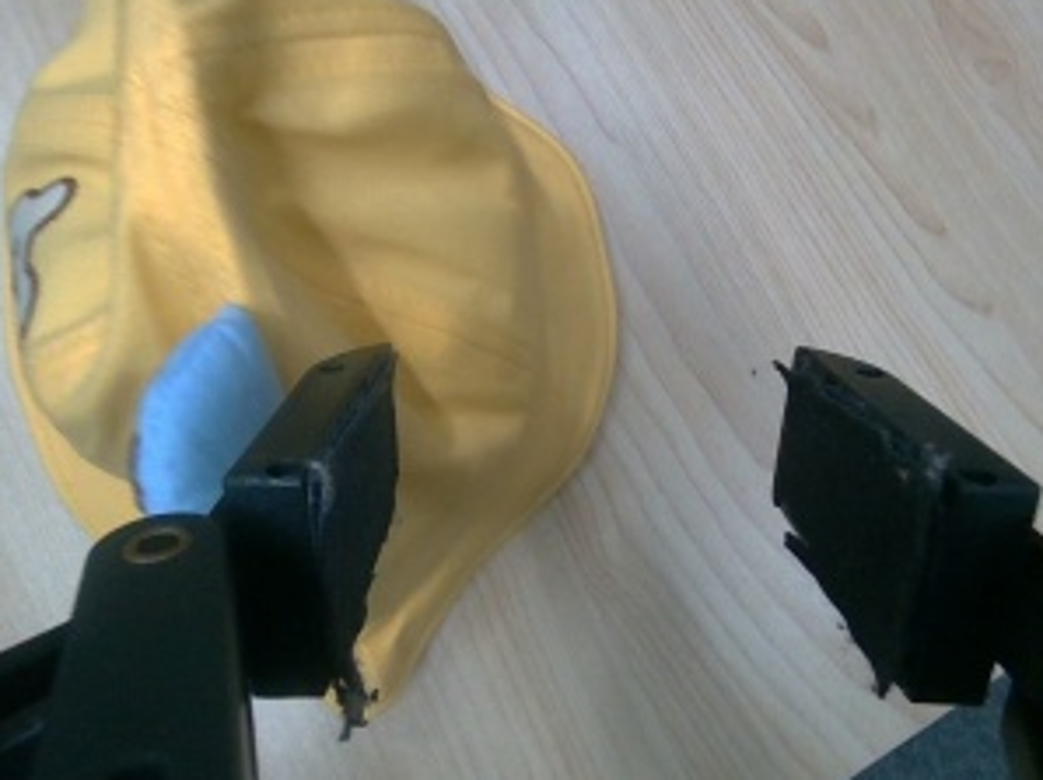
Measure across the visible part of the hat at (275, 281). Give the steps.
Real span ≈ 17.4 cm
Endpoints: (16, 138), (582, 451)
Span in pixels = √((582 − 16)² + (451 − 138)²) = 647 px
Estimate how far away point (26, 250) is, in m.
0.167
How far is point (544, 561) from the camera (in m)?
0.249
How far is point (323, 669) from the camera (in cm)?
7.3
